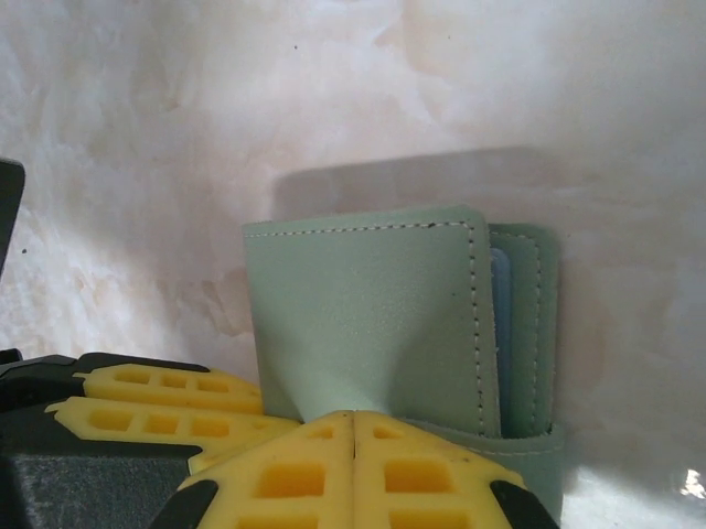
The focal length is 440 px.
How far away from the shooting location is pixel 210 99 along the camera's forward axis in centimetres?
14.4

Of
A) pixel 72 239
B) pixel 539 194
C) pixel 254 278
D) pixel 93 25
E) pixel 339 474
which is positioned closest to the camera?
pixel 339 474

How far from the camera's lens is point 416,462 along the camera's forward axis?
0.070 metres

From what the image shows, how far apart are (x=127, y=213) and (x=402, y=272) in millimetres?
157

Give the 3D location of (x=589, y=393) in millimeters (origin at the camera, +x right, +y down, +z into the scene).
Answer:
(47, 25, 86)

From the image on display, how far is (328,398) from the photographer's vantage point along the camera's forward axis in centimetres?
11.1

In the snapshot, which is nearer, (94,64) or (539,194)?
(539,194)

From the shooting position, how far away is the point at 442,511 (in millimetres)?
57

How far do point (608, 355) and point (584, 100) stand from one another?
0.048m

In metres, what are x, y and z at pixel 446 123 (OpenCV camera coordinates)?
(0.020, -0.032, 0.095)

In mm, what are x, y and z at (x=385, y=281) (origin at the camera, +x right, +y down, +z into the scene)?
(7, 3, 92)

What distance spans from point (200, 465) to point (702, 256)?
10.5 cm

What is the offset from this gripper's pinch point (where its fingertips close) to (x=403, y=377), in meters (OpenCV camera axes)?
(0.010, -0.012, 0.001)

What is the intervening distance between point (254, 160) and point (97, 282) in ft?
0.493

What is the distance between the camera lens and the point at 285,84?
0.122 m

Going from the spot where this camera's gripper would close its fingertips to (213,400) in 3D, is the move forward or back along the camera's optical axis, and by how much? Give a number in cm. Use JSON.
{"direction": "forward", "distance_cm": 3.4}

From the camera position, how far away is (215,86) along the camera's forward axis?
0.141m

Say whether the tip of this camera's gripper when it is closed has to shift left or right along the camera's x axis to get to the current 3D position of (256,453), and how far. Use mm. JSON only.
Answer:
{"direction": "left", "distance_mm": 17}

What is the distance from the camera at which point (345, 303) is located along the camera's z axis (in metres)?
0.100

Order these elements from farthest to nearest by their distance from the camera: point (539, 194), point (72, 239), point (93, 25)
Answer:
point (72, 239) > point (93, 25) > point (539, 194)

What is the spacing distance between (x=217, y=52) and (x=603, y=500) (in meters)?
0.158

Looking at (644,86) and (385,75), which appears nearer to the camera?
(644,86)

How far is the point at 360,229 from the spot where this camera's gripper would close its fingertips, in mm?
44

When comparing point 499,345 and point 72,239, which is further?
point 72,239

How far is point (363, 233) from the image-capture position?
9.4 centimetres

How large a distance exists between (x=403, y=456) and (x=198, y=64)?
0.452ft

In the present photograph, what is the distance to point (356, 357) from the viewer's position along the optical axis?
10.2 cm
